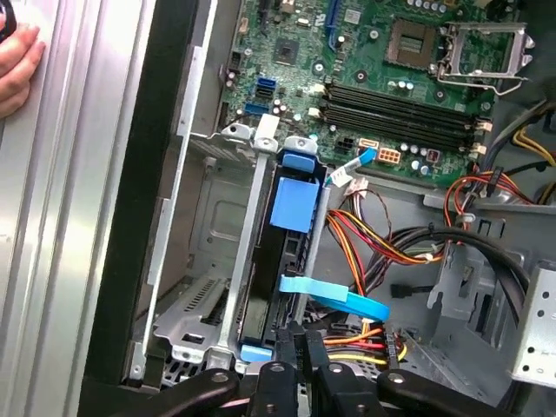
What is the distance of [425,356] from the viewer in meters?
0.278

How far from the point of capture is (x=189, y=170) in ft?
0.898

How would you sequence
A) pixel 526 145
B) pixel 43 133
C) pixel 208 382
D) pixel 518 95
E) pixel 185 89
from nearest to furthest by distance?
pixel 208 382 < pixel 185 89 < pixel 526 145 < pixel 518 95 < pixel 43 133

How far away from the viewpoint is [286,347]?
0.440 feet

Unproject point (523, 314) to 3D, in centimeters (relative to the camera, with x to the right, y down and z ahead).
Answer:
(13.1, 5.4, 18.1)

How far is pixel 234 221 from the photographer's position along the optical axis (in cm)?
33.7

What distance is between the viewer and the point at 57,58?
331 millimetres

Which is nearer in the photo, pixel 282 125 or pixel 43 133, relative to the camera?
pixel 282 125

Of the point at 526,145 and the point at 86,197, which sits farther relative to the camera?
the point at 86,197

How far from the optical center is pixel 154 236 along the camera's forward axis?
0.171 meters

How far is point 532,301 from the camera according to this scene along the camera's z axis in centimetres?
17.7

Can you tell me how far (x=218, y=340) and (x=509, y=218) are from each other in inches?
9.10

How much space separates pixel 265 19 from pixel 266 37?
0.054ft

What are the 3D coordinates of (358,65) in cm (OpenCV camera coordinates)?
(7.4, -13.5, 31.4)

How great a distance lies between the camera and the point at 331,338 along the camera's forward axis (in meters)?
0.171

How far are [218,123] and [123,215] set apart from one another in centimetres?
17.6

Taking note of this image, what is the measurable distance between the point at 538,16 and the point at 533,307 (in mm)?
257

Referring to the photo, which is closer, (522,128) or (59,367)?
(522,128)

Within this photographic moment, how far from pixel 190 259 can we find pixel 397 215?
206 millimetres

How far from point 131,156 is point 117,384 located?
114 mm

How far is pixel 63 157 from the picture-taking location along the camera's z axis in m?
0.339

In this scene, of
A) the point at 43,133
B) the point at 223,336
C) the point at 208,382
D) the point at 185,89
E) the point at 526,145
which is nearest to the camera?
the point at 208,382

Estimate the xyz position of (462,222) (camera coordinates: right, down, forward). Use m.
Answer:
(0.161, 0.009, 0.298)
